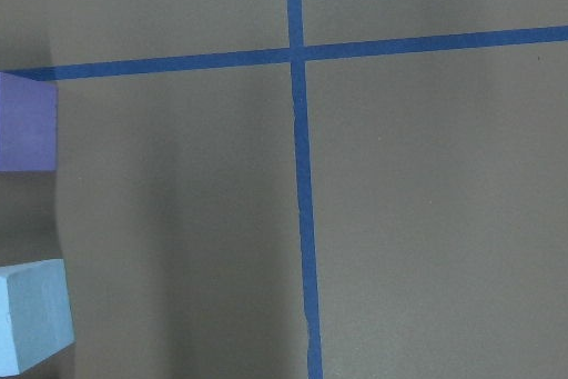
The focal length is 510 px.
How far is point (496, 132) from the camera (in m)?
0.35
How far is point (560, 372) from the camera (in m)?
0.34
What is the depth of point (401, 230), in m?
0.35
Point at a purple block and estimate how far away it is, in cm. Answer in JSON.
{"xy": [13, 122], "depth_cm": 32.1}
